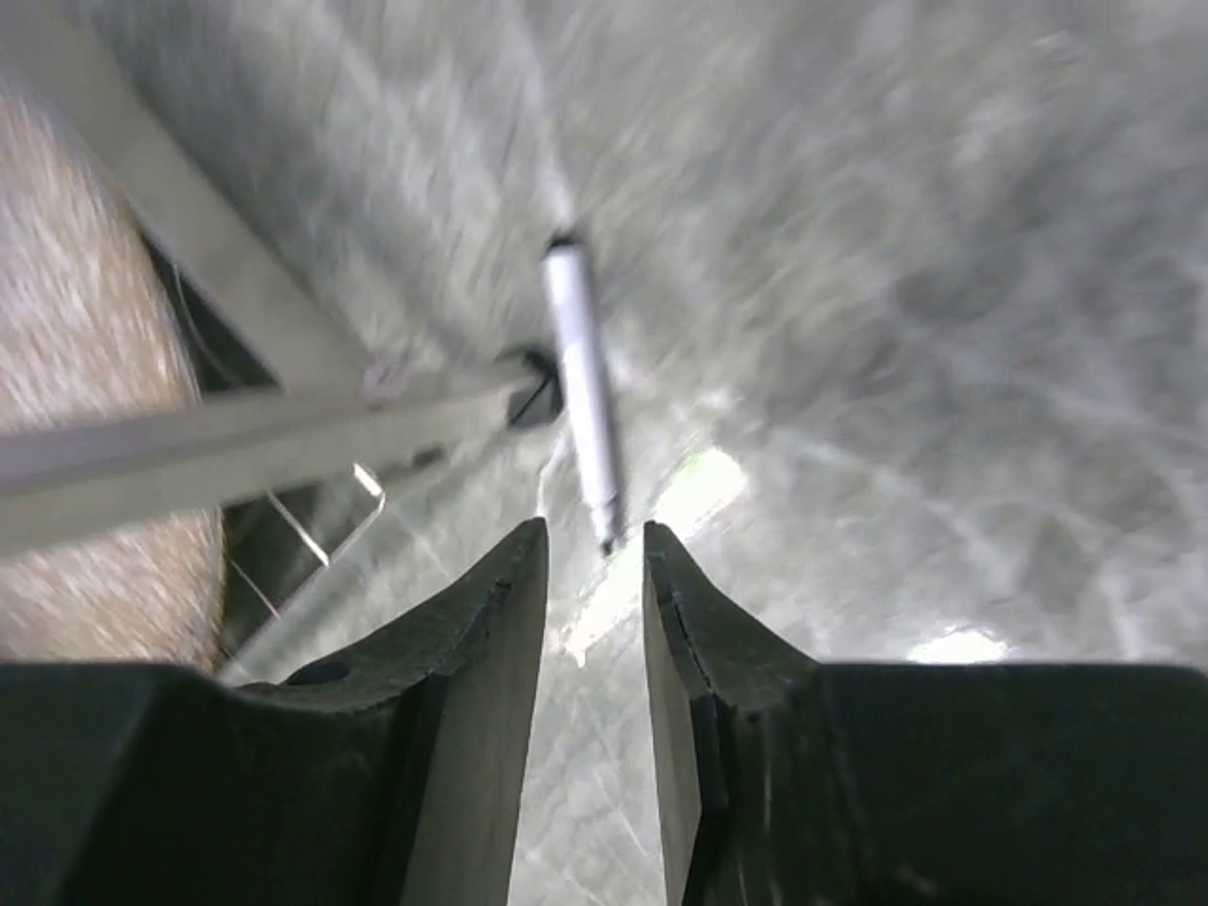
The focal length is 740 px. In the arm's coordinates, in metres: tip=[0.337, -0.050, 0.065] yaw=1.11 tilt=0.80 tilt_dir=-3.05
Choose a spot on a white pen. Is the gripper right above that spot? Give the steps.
White pen: pixel (563, 265)
Where the gripper would land: (698, 479)
Offset right in the picture: about -0.035 m
Offset up in the picture: about 0.055 m
Picture right, in the arm's axes = (cos(yaw), sin(yaw)) = (cos(1.11), sin(1.11)) = (0.445, 0.896)
Picture up, in the arm's axes = (-sin(yaw), cos(yaw)) = (-0.896, 0.445)
Move = offset right * picture right + offset up * picture up = -0.035 * (0.445, 0.896) + 0.055 * (-0.896, 0.445) = (-0.065, -0.007) m
Goal = tip + move = (0.337, -0.050) + (-0.065, -0.007) = (0.272, -0.057) m
Distance to move = sqrt((-0.065)^2 + (-0.007)^2) = 0.065 m
Lined up (within 0.02 m)? 0.065 >= 0.02, so no
